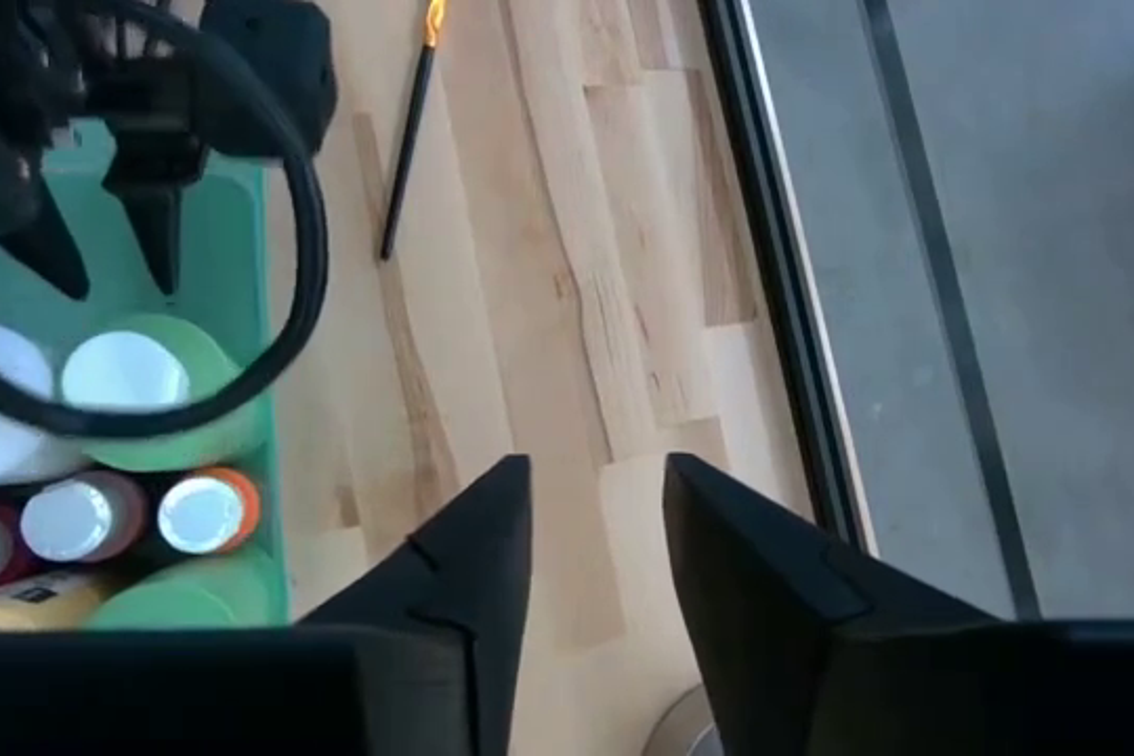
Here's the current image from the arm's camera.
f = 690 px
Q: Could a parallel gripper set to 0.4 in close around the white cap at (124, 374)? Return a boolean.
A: False
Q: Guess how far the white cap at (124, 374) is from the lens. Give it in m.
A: About 0.185 m from the camera.
